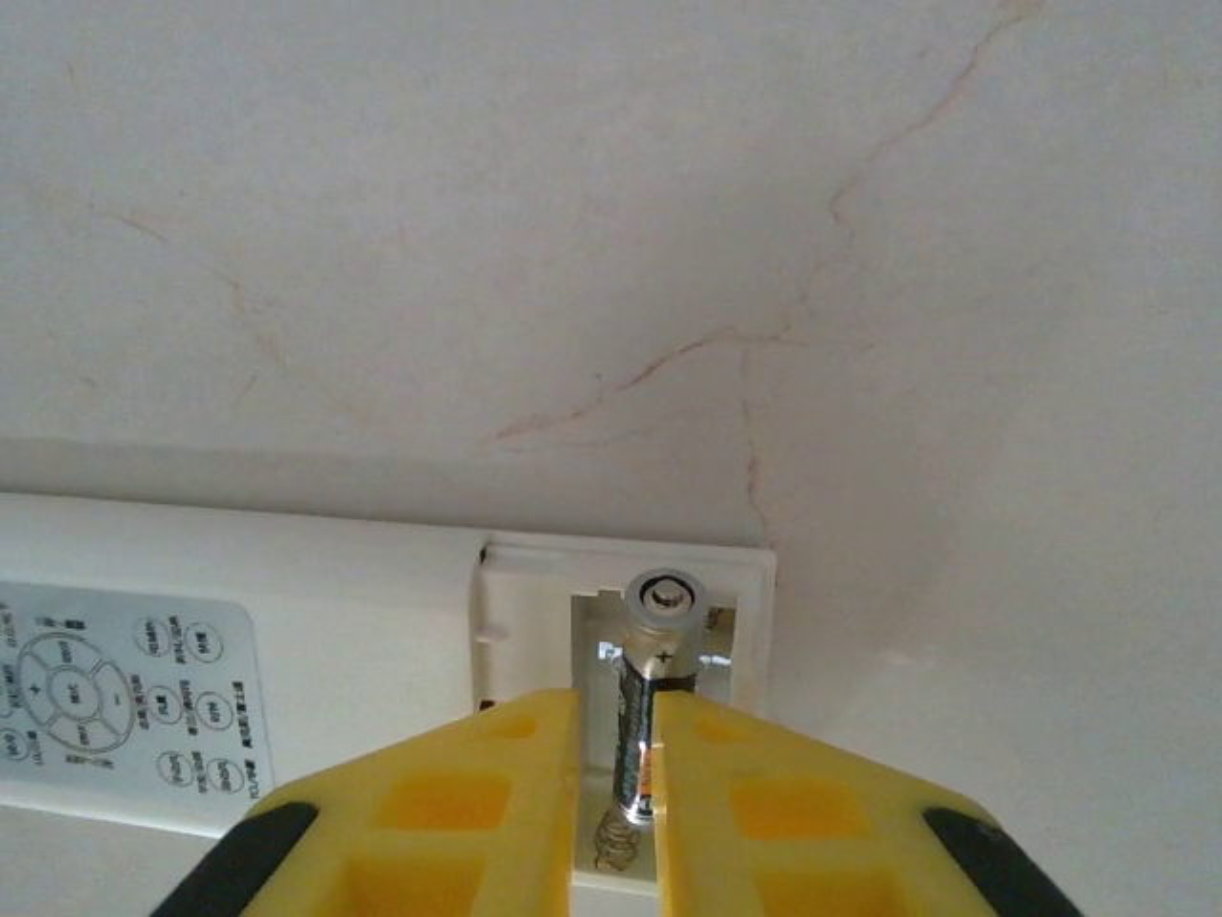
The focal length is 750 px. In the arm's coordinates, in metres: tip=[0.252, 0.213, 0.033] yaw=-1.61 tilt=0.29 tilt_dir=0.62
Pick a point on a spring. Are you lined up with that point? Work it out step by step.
Spring: pixel (611, 830)
Spot straight below the gripper: (620, 718)
Error right in the image: about -0.001 m
Error up in the image: about -0.021 m
Image right, in the arm's axes = (cos(yaw), sin(yaw)) = (cos(-1.61), sin(-1.61)) = (-0.039, -0.999)
Image up, in the arm's axes = (-sin(yaw), cos(yaw)) = (0.999, -0.039)
Move = error right * image right + error up * image up = -0.001 * (-0.039, -0.999) + (-0.021) * (0.999, -0.039) = (-0.021, 0.002) m
New position = tip + move = (0.252, 0.213) + (-0.021, 0.002) = (0.231, 0.215) m
Distance to move = sqrt((-0.021)^2 + 0.002^2) = 0.021 m
Lined up (within 0.02 m)? 0.021 >= 0.02, so no
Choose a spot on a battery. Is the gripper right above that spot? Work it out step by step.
Battery: pixel (661, 629)
Spot straight below the gripper: (620, 718)
Error right in the image: about 0.006 m
Error up in the image: about 0.015 m
Image right, in the arm's axes = (cos(yaw), sin(yaw)) = (cos(-1.61), sin(-1.61)) = (-0.039, -0.999)
Image up, in the arm's axes = (-sin(yaw), cos(yaw)) = (0.999, -0.039)
Move = error right * image right + error up * image up = 0.006 * (-0.039, -0.999) + 0.015 * (0.999, -0.039) = (0.015, -0.007) m
New position = tip + move = (0.252, 0.213) + (0.015, -0.007) = (0.267, 0.206) m
Distance to move = sqrt(0.015^2 + (-0.007)^2) = 0.017 m
Lined up (within 0.02 m)? 0.017 < 0.02, so yes
